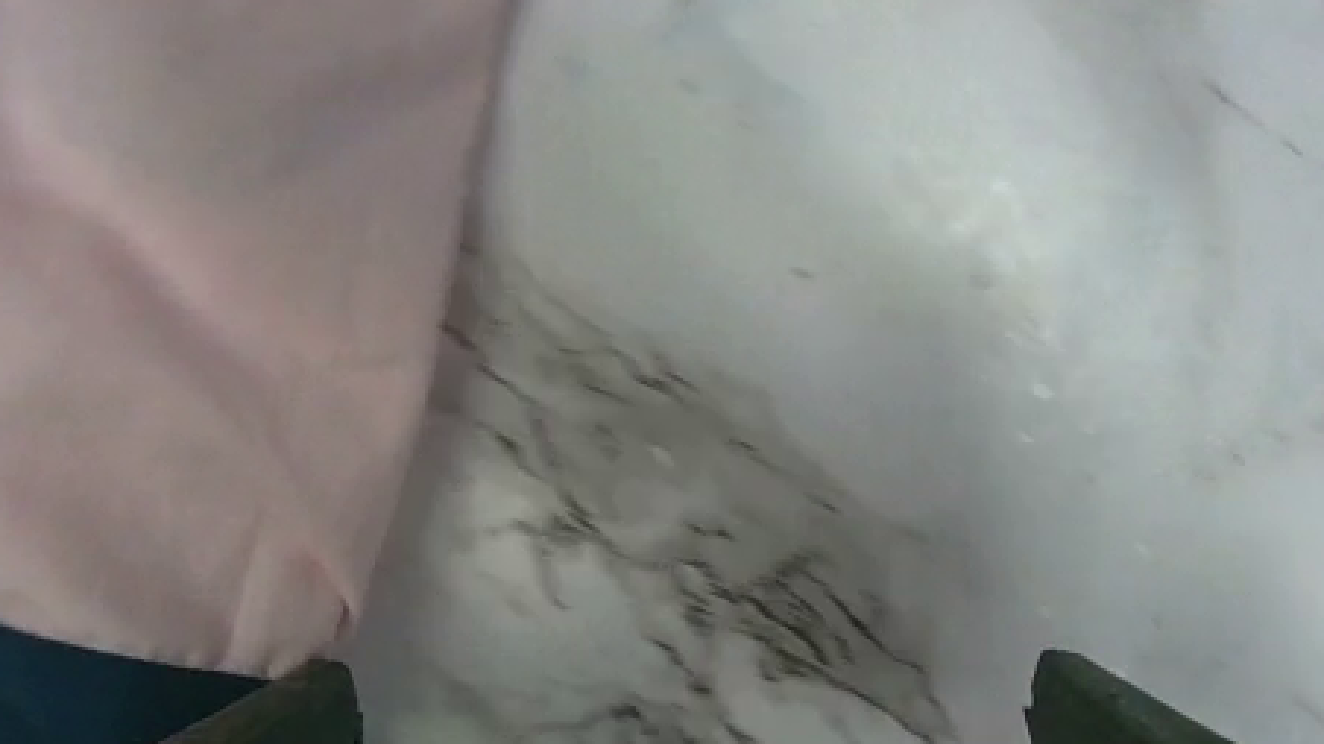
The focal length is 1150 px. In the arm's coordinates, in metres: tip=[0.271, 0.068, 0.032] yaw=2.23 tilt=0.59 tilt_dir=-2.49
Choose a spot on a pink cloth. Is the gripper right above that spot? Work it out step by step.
Pink cloth: at (139, 83)
Where the gripper would land: (695, 623)
Error right in the image ≈ -0.069 m
Error up in the image ≈ 0.075 m
Image right, in the arm's axes = (cos(yaw), sin(yaw)) = (cos(2.23), sin(2.23)) = (-0.612, 0.790)
Image up, in the arm's axes = (-sin(yaw), cos(yaw)) = (-0.790, -0.612)
Move = error right × image right + error up × image up = -0.069 × (-0.612, 0.790) + 0.075 × (-0.790, -0.612) = (-0.017, -0.100) m
Target = tip + move = (0.271, 0.068) + (-0.017, -0.100) = (0.254, -0.032) m
Length of the move = √((-0.017)² + (-0.100)²) = 0.101 m
Lined up (within 0.02 m)? 0.101 ≥ 0.02, so no
